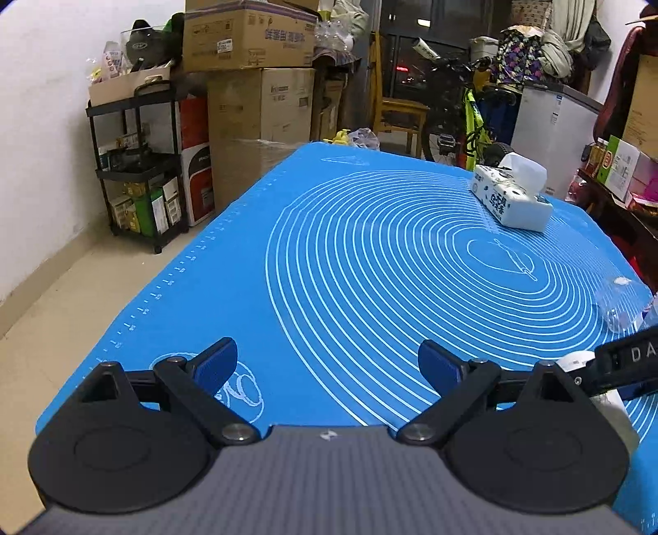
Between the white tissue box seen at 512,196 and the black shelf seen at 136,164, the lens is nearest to the white tissue box.
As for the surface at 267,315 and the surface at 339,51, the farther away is the surface at 339,51.
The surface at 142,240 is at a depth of 1.070m.
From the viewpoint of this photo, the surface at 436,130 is 1.523m away.
